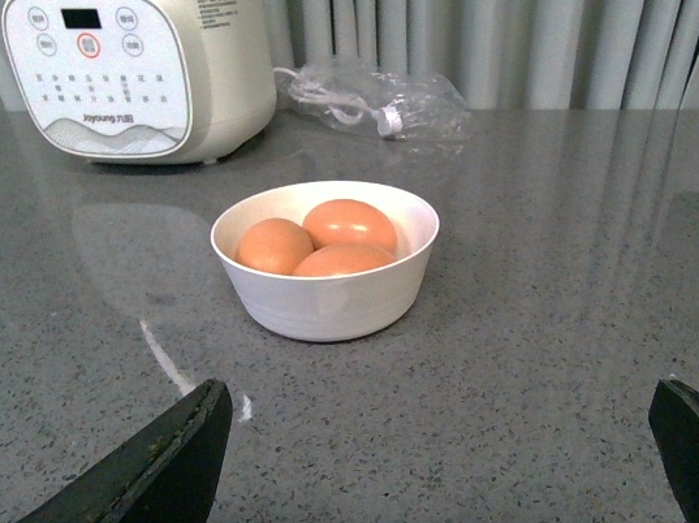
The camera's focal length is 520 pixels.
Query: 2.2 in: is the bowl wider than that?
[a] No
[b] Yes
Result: b
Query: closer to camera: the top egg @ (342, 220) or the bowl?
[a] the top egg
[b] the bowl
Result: b
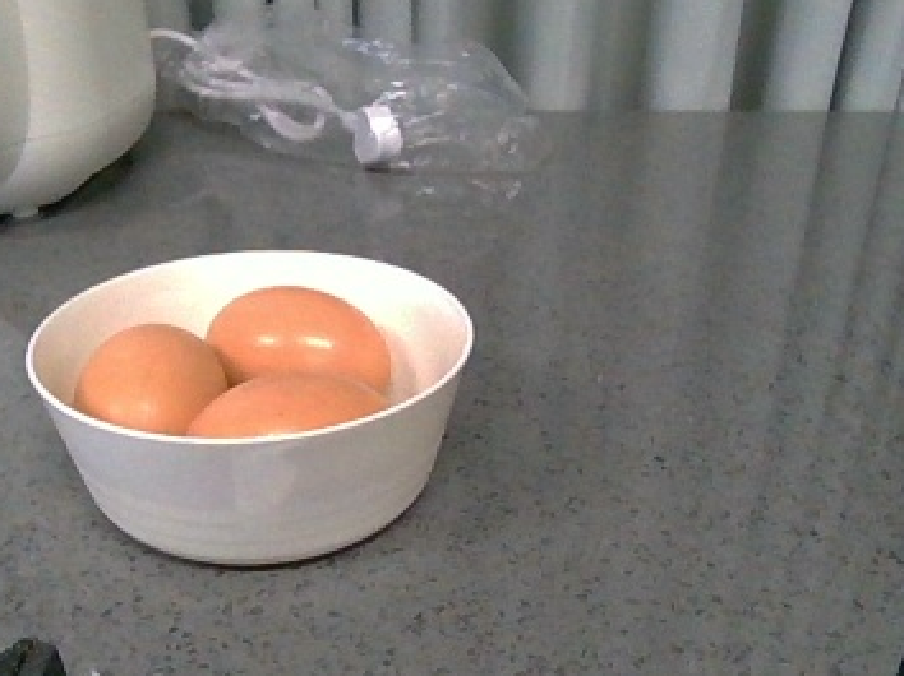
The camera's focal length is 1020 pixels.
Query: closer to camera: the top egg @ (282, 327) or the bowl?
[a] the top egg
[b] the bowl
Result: b
